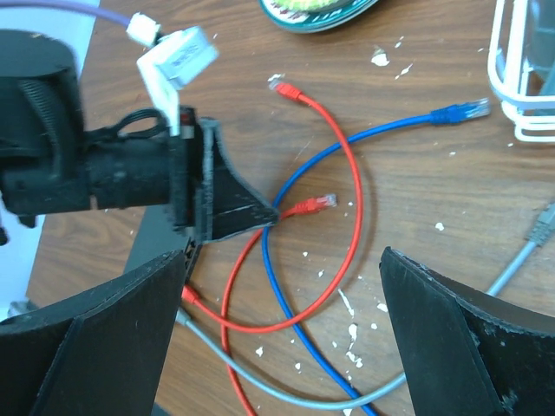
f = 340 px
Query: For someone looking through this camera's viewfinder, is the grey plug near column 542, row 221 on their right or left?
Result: Right.
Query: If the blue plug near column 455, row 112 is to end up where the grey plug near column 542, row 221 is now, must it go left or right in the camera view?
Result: Right.
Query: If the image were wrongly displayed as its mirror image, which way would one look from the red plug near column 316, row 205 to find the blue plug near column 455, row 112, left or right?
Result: Left.
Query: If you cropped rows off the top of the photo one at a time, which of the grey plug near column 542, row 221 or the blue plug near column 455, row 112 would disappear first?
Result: The blue plug.
